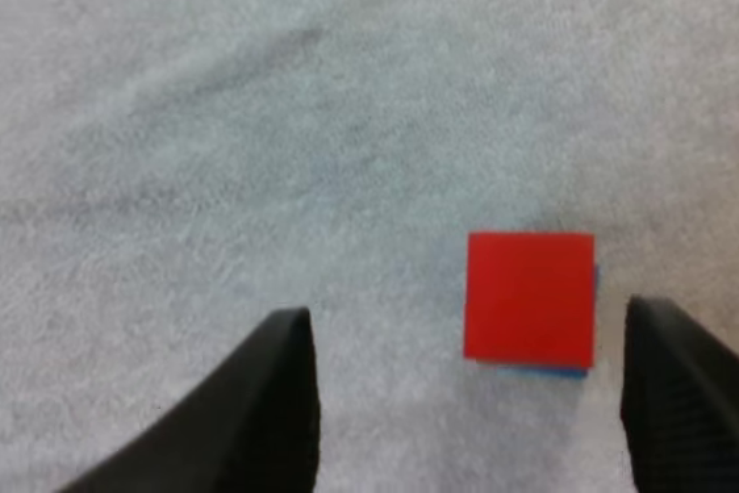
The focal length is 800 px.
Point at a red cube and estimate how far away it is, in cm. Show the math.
Pixel: (530, 299)
Opposite edges: (527, 367), (531, 231)
Size in the image = sqrt((531 - 527)^2 + (367 - 231)^2) = 136 px
Real size: about 4.1 cm
Distance = focal length * real size / size in the image = 800 * 4.1 / 136 = 24.1 cm
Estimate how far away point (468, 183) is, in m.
0.332
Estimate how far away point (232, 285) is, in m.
0.339
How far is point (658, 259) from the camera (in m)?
0.311
